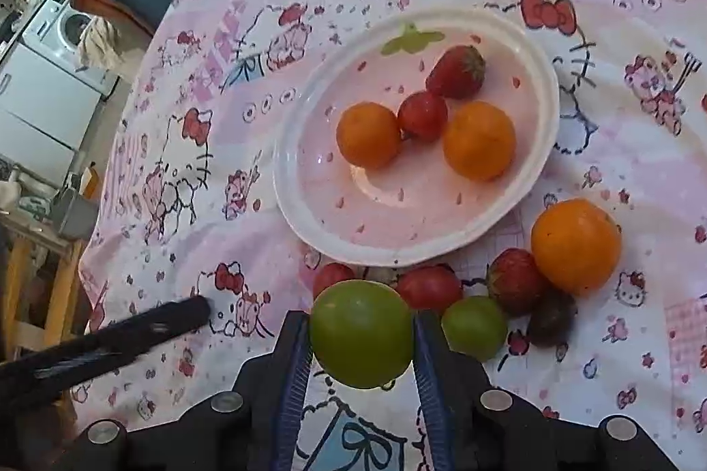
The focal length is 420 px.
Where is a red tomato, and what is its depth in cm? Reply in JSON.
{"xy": [423, 116], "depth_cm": 25.4}
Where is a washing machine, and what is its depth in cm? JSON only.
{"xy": [65, 26], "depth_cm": 204.7}
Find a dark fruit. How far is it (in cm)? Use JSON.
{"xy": [553, 317], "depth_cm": 17.0}
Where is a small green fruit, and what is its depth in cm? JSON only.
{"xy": [474, 327], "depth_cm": 18.2}
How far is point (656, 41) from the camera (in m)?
0.188
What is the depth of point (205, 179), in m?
0.366
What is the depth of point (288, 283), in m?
0.270
